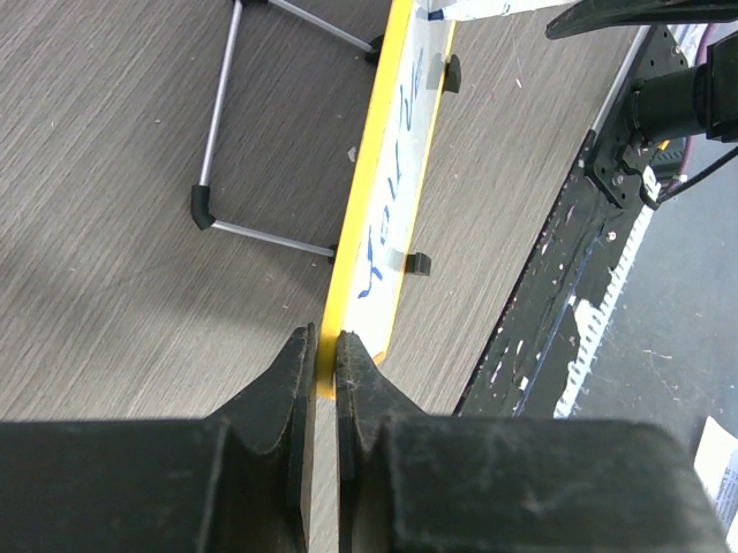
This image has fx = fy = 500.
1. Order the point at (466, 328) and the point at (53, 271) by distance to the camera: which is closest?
the point at (53, 271)
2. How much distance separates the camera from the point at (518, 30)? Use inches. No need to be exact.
approx. 17 in
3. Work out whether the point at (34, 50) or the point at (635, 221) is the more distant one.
the point at (635, 221)
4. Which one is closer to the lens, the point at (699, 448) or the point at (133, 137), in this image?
the point at (133, 137)
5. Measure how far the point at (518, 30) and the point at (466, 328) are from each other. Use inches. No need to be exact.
approx. 10 in
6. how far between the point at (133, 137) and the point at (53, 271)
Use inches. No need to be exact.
approx. 3 in
